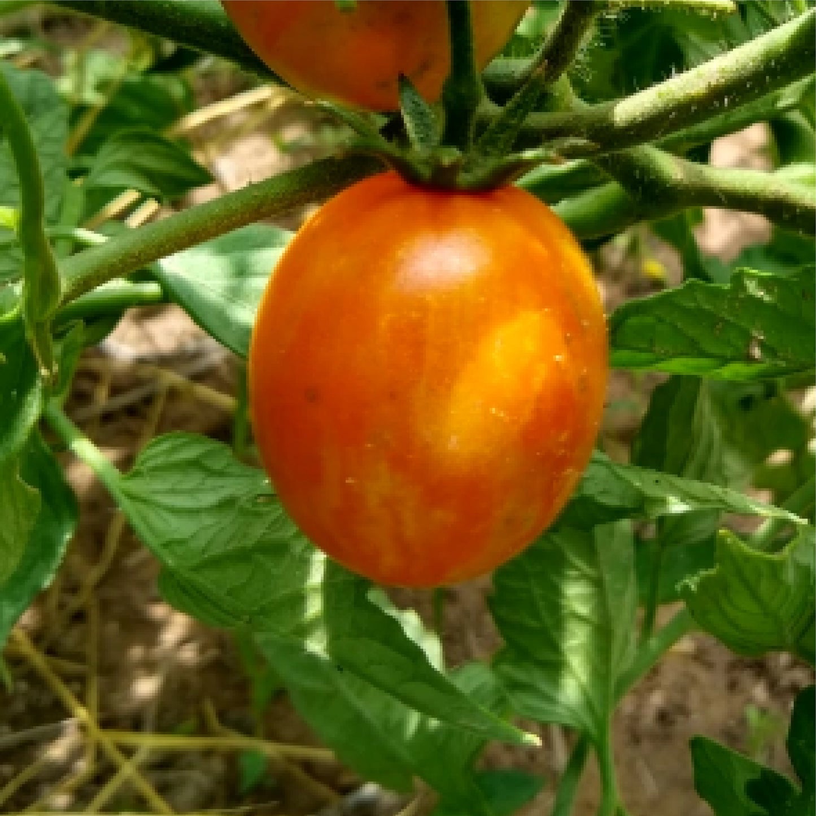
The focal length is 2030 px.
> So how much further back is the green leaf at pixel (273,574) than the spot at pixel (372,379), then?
6.4 centimetres
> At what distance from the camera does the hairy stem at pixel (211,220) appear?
30.0 centimetres
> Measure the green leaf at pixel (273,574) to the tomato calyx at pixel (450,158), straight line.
9.4 centimetres
